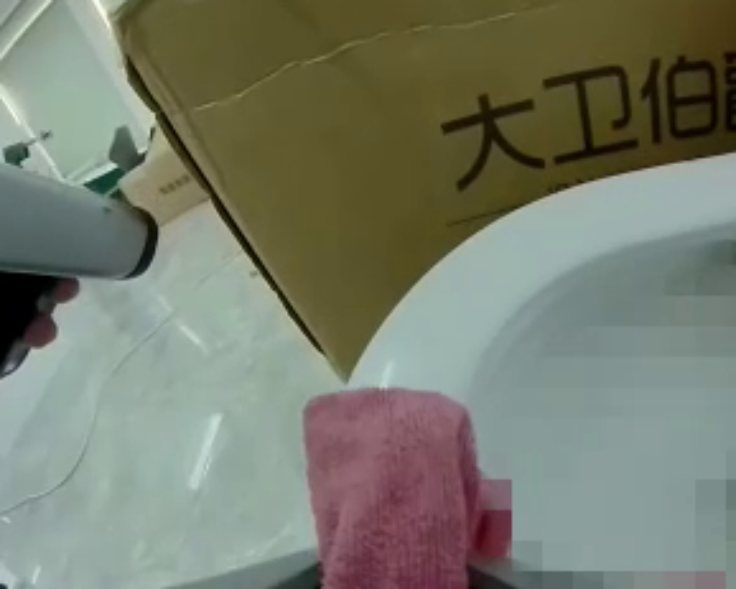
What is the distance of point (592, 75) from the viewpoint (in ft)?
0.902

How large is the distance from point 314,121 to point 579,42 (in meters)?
0.225

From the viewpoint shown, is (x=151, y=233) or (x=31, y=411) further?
(x=31, y=411)

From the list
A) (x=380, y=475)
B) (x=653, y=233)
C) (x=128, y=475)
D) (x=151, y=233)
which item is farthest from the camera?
(x=128, y=475)

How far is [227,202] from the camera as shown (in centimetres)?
37.8

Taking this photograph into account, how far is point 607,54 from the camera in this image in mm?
263

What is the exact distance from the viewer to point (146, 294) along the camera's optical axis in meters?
1.696

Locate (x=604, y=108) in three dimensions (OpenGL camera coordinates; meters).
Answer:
(0.196, 0.164, -0.287)

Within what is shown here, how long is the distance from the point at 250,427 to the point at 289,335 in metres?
0.273

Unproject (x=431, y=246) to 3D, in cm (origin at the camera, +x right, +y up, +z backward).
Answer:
(6.3, 4.9, -38.7)

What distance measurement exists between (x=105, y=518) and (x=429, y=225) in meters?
1.033

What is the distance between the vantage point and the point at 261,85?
0.309 m

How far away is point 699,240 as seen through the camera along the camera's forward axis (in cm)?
18.2

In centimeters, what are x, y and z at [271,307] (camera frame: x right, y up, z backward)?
(-28.9, -3.4, -114.1)

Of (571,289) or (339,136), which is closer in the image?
(571,289)

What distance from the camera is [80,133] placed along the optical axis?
382.4 centimetres

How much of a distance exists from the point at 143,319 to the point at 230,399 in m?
0.842

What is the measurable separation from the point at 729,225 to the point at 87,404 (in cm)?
166.2

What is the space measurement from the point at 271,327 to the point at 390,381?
938 millimetres

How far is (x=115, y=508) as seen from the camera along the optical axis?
783mm

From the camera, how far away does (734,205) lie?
17.1cm

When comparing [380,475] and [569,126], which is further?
[569,126]

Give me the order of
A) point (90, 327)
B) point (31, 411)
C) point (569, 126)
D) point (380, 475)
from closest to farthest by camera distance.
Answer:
1. point (380, 475)
2. point (569, 126)
3. point (31, 411)
4. point (90, 327)
